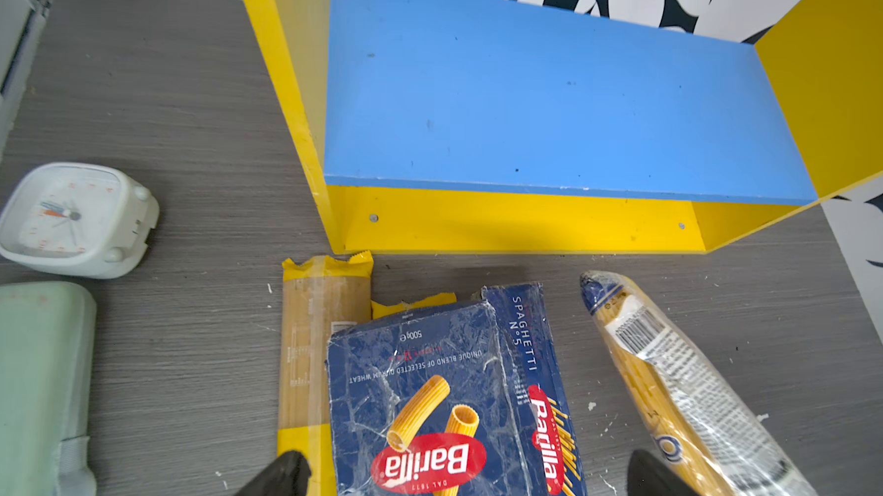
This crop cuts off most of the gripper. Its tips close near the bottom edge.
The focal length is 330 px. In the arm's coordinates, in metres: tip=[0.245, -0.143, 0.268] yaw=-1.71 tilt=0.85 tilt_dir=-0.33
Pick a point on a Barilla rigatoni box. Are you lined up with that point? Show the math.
Barilla rigatoni box: pixel (438, 435)
Going straight down, the gripper lands at: (410, 438)
Error right in the picture ≈ 0.019 m
Error up in the picture ≈ 0.002 m
Picture right, in the arm's axes = (cos(yaw), sin(yaw)) = (cos(-1.71), sin(-1.71)) = (-0.139, -0.990)
Picture up, in the arm's axes = (-sin(yaw), cos(yaw)) = (0.990, -0.139)
Move = error right × picture right + error up × picture up = 0.019 × (-0.139, -0.990) + 0.002 × (0.990, -0.139) = (-0.001, -0.019) m
Target = tip + move = (0.245, -0.143) + (-0.001, -0.019) = (0.244, -0.162) m
Distance to move = √((-0.001)² + (-0.019)²) = 0.019 m
Lined up (within 0.02 m)? 0.019 < 0.02, so yes
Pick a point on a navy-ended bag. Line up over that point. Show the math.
Navy-ended bag: pixel (696, 399)
Going straight down, the gripper lands at: (410, 438)
Error right in the picture ≈ 0.186 m
Error up in the picture ≈ 0.022 m
Picture right, in the arm's axes = (cos(yaw), sin(yaw)) = (cos(-1.71), sin(-1.71)) = (-0.139, -0.990)
Picture up, in the arm's axes = (-sin(yaw), cos(yaw)) = (0.990, -0.139)
Move = error right × picture right + error up × picture up = 0.186 × (-0.139, -0.990) + 0.022 × (0.990, -0.139) = (-0.004, -0.187) m
Target = tip + move = (0.245, -0.143) + (-0.004, -0.187) = (0.241, -0.330) m
Distance to move = √((-0.004)² + (-0.187)²) = 0.187 m
Lined up before the move (within 0.02 m)? 0.187 ≥ 0.02, so no
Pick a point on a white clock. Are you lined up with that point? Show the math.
White clock: pixel (77, 218)
Going straight down, the gripper lands at: (410, 438)
Error right in the picture ≈ -0.288 m
Error up in the picture ≈ 0.165 m
Picture right, in the arm's axes = (cos(yaw), sin(yaw)) = (cos(-1.71), sin(-1.71)) = (-0.139, -0.990)
Picture up, in the arm's axes = (-sin(yaw), cos(yaw)) = (0.990, -0.139)
Move = error right × picture right + error up × picture up = -0.288 × (-0.139, -0.990) + 0.165 × (0.990, -0.139) = (0.203, 0.262) m
Target = tip + move = (0.245, -0.143) + (0.203, 0.262) = (0.448, 0.119) m
Distance to move = √(0.203² + 0.262²) = 0.331 m
Lined up (within 0.02 m)? 0.331 ≥ 0.02, so no
